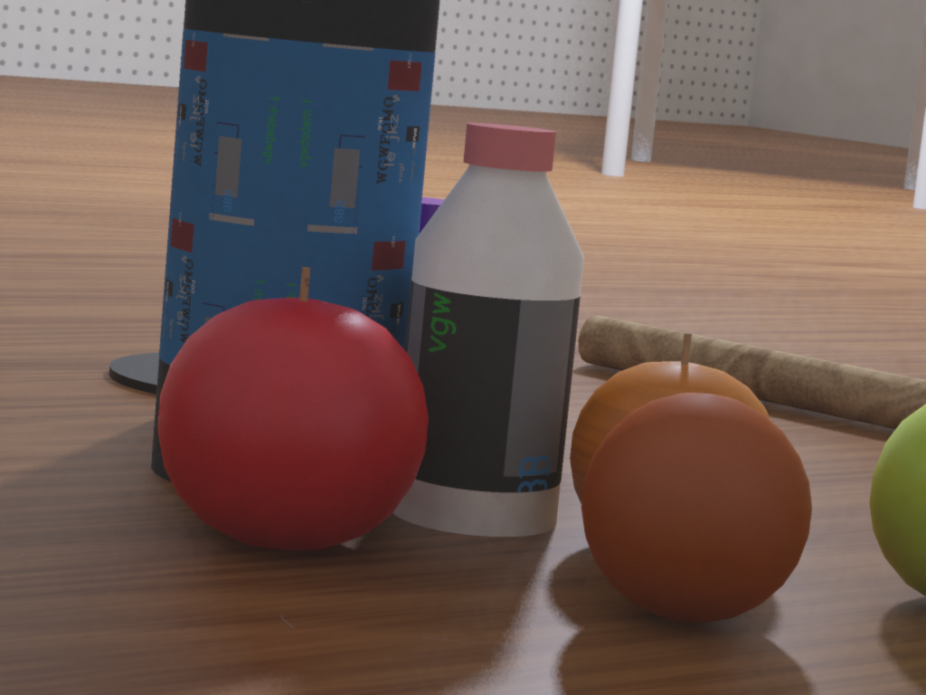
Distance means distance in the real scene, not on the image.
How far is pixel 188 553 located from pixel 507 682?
0.137 metres

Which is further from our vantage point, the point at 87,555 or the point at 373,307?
the point at 373,307

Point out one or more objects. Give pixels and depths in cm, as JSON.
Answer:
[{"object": "bottle", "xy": [495, 340], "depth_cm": 68.3}]

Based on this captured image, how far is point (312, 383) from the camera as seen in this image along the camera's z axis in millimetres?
615

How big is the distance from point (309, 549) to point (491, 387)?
0.086 meters

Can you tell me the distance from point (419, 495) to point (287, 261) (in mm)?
90

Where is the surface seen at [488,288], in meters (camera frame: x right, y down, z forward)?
(0.008, -0.019, 0.681)

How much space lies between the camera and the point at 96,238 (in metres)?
1.417

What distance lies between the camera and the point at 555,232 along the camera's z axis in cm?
69.1

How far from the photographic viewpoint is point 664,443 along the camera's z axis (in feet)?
1.929

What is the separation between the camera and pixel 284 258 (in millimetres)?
700

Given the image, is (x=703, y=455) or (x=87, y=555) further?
(x=87, y=555)

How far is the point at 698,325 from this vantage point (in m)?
1.270

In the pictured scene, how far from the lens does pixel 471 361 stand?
0.685m

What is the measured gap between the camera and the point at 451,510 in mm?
693

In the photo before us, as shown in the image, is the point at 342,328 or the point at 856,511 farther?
the point at 856,511

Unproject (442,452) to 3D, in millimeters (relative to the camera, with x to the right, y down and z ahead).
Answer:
(-7, 34, 692)

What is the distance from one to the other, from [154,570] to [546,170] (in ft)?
0.622
